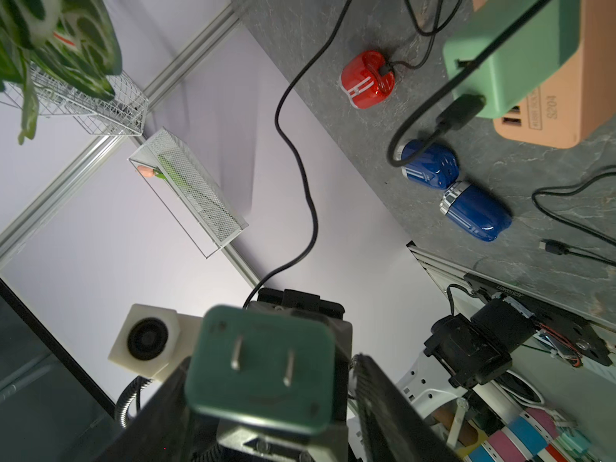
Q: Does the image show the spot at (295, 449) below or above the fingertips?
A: In the image, the spot at (295, 449) is below the fingertips.
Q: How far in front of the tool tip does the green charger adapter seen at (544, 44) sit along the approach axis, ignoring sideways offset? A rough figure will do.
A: The along-axis distance from the fingertips to the green charger adapter seen at (544, 44) works out to 73 millimetres.
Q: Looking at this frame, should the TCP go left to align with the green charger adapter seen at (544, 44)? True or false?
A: False.
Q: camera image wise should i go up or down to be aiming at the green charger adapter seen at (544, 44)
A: For pointing at the green charger adapter seen at (544, 44), the required shift in the wrist image is up.
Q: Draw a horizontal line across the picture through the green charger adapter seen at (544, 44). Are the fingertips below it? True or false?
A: True.
